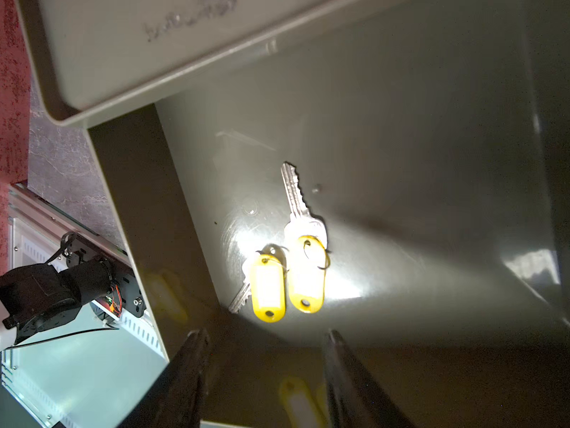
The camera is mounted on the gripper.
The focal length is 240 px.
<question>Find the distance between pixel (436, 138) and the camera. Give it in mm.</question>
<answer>120 millimeters.</answer>
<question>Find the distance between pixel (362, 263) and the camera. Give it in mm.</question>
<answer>144 millimeters.</answer>
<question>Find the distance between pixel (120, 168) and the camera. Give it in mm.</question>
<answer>122 millimeters.</answer>
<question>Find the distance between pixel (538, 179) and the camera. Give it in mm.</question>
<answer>115 millimeters.</answer>
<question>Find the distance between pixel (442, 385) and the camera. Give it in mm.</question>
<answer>124 millimeters.</answer>
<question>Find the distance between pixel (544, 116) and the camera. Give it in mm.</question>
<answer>108 millimeters.</answer>
